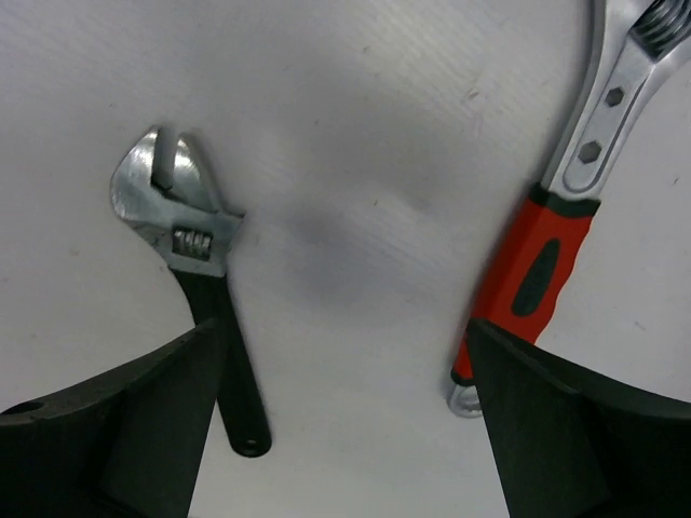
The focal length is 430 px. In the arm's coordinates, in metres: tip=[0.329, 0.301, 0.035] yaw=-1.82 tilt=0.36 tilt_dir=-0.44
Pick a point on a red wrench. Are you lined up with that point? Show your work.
Red wrench: pixel (537, 271)
Spot straight below the gripper: (338, 264)
Offset right in the picture ≈ 0.086 m
Offset up in the picture ≈ 0.000 m
Picture right, in the arm's axes = (cos(yaw), sin(yaw)) = (cos(-1.82), sin(-1.82)) = (-0.247, -0.969)
Picture up, in the arm's axes = (-sin(yaw), cos(yaw)) = (0.969, -0.247)
Move = offset right * picture right + offset up * picture up = 0.086 * (-0.247, -0.969) + 0.000 * (0.969, -0.247) = (-0.021, -0.083) m
Goal = tip + move = (0.329, 0.301) + (-0.021, -0.083) = (0.308, 0.218) m
Length of the move = sqrt((-0.021)^2 + (-0.083)^2) = 0.086 m
Lined up (within 0.02 m)? 0.086 >= 0.02, so no
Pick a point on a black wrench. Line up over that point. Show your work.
Black wrench: pixel (206, 281)
Spot straight below the gripper: (338, 264)
Offset right in the picture ≈ -0.057 m
Offset up in the picture ≈ -0.002 m
Picture right, in the arm's axes = (cos(yaw), sin(yaw)) = (cos(-1.82), sin(-1.82)) = (-0.247, -0.969)
Picture up, in the arm's axes = (-sin(yaw), cos(yaw)) = (0.969, -0.247)
Move = offset right * picture right + offset up * picture up = -0.057 * (-0.247, -0.969) + (-0.002) * (0.969, -0.247) = (0.012, 0.056) m
Goal = tip + move = (0.329, 0.301) + (0.012, 0.056) = (0.341, 0.357) m
Length of the move = sqrt(0.012^2 + 0.056^2) = 0.057 m
Lined up before moving (within 0.02 m)? 0.057 >= 0.02, so no
